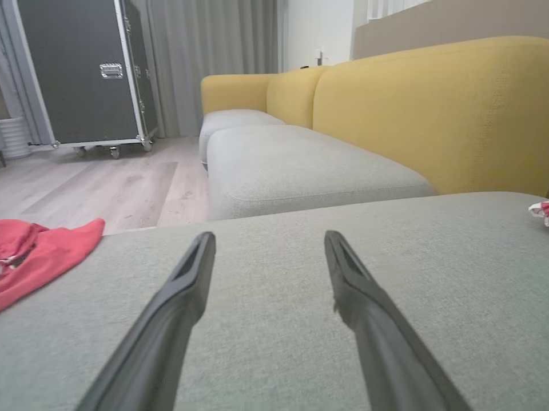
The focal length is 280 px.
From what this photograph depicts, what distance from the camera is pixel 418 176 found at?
2.535 ft

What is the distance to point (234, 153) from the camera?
3.149 ft

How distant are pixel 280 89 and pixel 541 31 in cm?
169.4

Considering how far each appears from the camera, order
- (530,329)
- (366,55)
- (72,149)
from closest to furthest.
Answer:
(530,329) → (366,55) → (72,149)

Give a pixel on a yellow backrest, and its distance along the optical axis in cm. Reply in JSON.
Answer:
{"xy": [445, 108], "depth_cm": 74.9}

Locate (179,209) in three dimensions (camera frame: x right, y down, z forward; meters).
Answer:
(-0.484, 0.020, 1.425)

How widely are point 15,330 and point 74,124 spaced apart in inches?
101.27

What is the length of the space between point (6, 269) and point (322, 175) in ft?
2.006

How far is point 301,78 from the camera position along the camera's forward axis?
5.930 ft

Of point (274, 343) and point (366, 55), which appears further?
point (366, 55)

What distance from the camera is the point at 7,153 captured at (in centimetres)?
242.4

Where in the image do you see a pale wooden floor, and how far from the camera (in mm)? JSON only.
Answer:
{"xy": [102, 188], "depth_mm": 1730}

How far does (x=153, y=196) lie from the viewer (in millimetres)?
1594

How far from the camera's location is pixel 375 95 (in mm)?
1055

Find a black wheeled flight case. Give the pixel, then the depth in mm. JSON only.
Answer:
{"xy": [80, 75], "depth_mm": 2121}

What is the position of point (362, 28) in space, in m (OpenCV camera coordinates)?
(0.519, -1.044, 1.674)

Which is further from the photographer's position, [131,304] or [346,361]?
[131,304]

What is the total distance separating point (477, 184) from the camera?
709 mm

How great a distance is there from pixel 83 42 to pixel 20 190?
1187 millimetres

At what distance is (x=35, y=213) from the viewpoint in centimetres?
139.0
